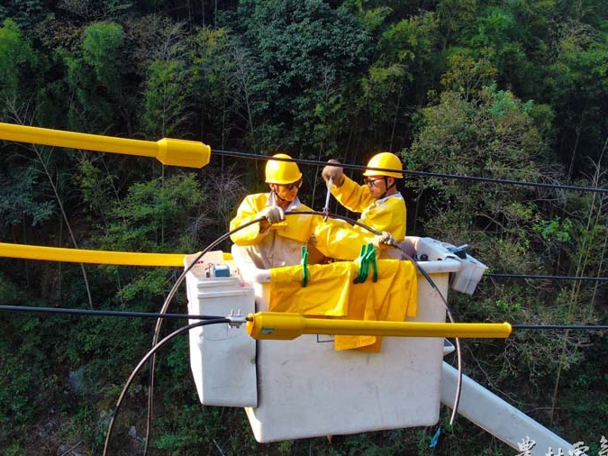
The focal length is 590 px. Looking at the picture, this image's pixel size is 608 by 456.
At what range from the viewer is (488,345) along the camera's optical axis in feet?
37.7

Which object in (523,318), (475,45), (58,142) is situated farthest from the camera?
(475,45)

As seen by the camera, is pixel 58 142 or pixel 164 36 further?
pixel 164 36

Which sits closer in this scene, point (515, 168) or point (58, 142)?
point (58, 142)

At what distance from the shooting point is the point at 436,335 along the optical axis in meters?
2.39

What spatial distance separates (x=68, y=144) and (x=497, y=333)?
1851mm

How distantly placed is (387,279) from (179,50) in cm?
901

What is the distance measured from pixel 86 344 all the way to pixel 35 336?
873mm

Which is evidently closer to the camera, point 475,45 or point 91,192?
point 91,192

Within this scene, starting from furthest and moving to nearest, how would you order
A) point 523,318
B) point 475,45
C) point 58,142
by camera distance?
point 475,45 > point 523,318 > point 58,142

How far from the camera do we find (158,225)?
1012 cm

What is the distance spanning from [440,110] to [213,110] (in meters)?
4.21

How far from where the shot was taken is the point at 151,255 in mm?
3617

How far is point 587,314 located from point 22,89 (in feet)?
36.1

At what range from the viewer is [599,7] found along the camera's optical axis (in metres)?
14.9

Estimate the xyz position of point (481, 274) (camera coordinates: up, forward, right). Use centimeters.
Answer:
(-25, 324, 97)

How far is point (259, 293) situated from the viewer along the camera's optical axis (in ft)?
9.58

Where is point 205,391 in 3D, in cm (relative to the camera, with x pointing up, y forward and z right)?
(-80, 293, -48)

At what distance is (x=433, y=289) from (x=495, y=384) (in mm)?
8636

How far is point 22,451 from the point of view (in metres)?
9.37

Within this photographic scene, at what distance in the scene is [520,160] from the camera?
10341 millimetres

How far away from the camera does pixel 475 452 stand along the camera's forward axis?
10670 millimetres

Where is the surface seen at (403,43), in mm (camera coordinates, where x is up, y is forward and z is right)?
(3616, 11616, 1963)
